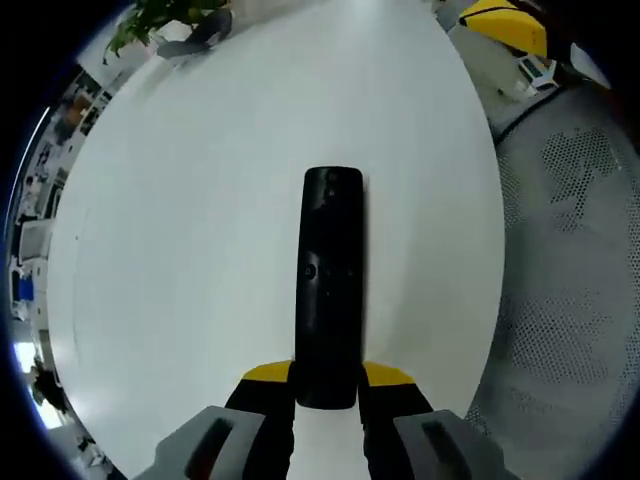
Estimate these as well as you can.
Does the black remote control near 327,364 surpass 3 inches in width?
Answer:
nope
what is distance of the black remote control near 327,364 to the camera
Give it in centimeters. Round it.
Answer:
It's 11 centimeters away.
